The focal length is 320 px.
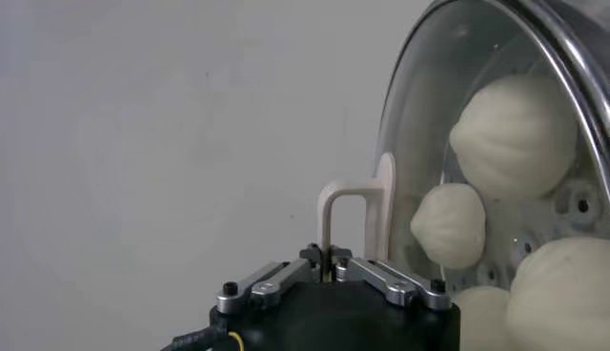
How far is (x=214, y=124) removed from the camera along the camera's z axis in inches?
19.22

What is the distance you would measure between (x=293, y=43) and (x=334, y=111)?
0.385ft

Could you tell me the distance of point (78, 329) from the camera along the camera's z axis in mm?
539

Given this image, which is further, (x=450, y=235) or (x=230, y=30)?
(x=230, y=30)

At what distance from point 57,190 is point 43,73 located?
0.18 meters

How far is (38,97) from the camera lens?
48.0 cm

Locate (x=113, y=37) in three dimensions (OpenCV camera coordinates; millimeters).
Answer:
(-288, -215, 469)

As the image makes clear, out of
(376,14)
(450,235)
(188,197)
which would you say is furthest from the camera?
(188,197)

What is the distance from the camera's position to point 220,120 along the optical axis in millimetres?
487

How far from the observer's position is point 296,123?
490 millimetres

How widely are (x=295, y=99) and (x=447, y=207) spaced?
0.30 m

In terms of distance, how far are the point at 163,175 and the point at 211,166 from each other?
8.0 cm

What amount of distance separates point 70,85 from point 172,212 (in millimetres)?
246

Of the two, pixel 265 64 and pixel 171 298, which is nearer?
pixel 265 64

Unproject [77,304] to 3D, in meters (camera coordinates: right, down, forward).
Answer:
(-0.390, 0.212, 0.534)

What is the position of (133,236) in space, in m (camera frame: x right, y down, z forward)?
(-0.285, 0.092, 0.521)

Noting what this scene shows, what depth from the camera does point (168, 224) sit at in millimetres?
519

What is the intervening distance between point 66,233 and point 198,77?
1.115 ft

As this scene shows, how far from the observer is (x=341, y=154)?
50.6cm

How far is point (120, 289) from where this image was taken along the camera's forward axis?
534 millimetres

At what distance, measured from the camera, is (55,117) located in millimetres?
486

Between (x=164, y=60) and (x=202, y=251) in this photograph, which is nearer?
(x=164, y=60)

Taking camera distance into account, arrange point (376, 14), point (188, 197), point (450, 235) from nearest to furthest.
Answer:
1. point (450, 235)
2. point (376, 14)
3. point (188, 197)
